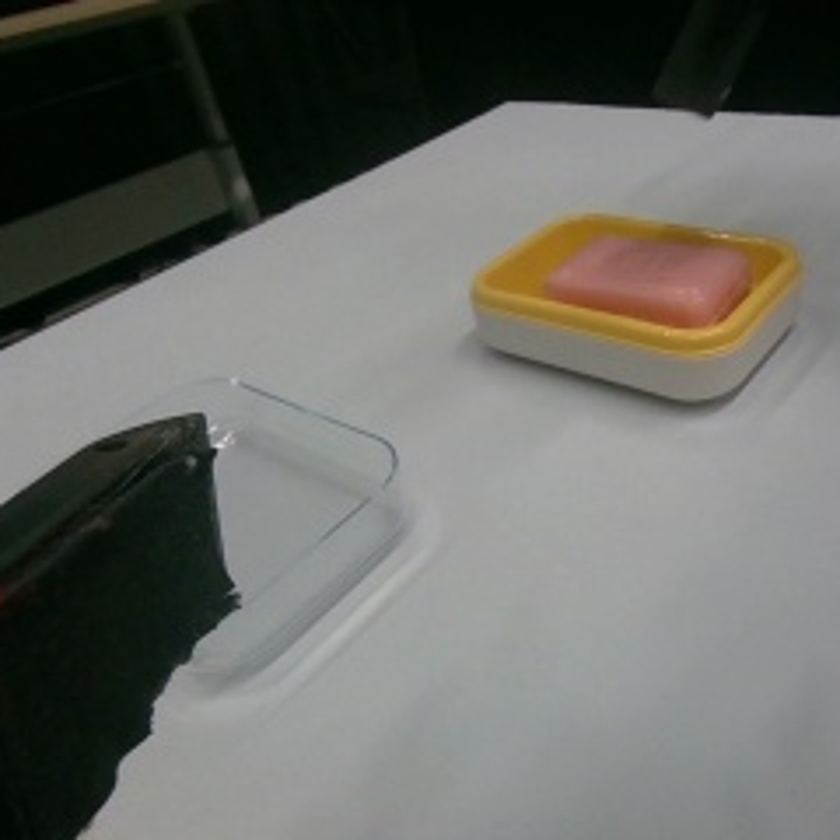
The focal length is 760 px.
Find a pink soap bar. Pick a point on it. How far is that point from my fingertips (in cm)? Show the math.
Where the fingertips would meet: pixel (586, 470), depth ≈ 11.4 cm
Pink soap bar: pixel (673, 285), depth ≈ 30.1 cm
Ahead = object depth − fingertip depth = 30.1 − 11.4 = 18.7 cm
Right of the fingertips ≈ 5.0 cm
Down from the fingertips ≈ -6.1 cm
Distance = √(ahead² + right² + down²) = √(18.7² + 5.0² + (-6.1)²) = 20.3 cm
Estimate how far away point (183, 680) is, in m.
0.232
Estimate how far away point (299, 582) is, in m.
0.250
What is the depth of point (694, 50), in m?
0.258
